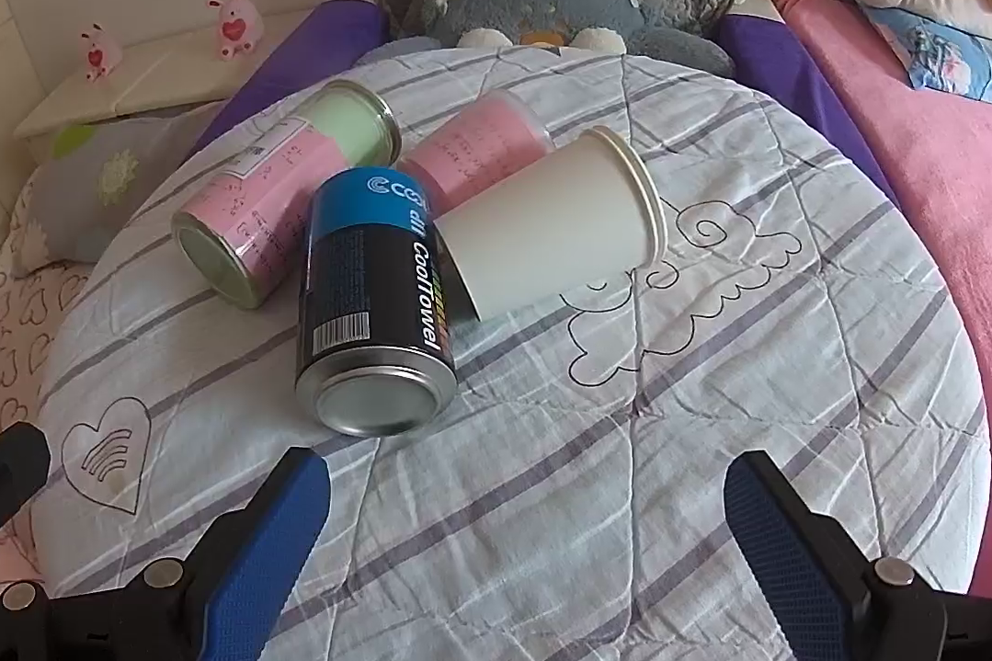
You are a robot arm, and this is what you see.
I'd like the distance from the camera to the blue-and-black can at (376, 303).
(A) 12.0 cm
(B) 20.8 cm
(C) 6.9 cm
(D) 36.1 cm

B

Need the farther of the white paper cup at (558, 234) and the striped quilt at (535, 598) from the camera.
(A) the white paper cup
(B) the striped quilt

A

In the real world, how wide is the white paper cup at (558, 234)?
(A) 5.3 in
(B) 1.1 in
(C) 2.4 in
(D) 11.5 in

C

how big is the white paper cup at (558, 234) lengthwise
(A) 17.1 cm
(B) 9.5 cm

B

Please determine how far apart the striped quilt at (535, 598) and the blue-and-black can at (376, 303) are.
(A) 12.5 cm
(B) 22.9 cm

A

